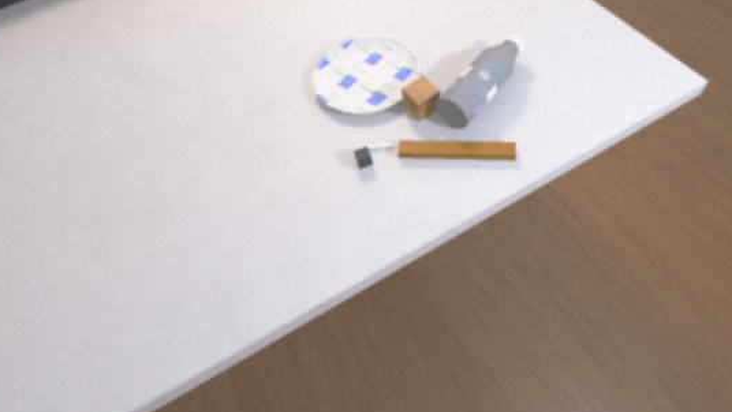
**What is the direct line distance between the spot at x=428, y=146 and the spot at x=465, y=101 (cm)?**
7.7

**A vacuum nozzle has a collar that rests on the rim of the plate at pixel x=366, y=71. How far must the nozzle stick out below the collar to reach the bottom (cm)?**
1.1

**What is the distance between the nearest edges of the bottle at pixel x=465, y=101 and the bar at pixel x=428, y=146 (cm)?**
2.2

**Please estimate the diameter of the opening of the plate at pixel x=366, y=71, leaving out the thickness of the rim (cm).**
16.1

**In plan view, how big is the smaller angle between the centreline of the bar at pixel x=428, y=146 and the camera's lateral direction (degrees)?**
8

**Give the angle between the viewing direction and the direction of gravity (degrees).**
31

